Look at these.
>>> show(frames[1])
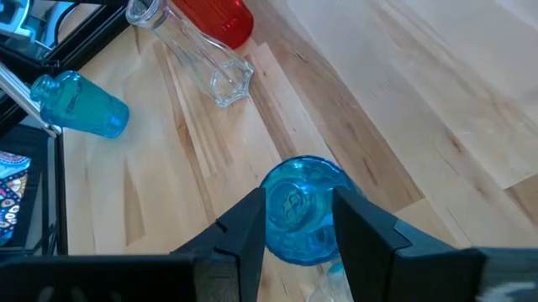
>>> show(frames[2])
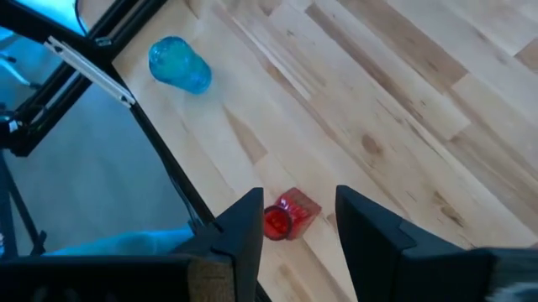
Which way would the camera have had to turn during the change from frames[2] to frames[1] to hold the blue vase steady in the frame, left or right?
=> left
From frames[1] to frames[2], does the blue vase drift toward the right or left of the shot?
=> right
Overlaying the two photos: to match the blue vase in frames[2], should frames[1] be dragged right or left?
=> right
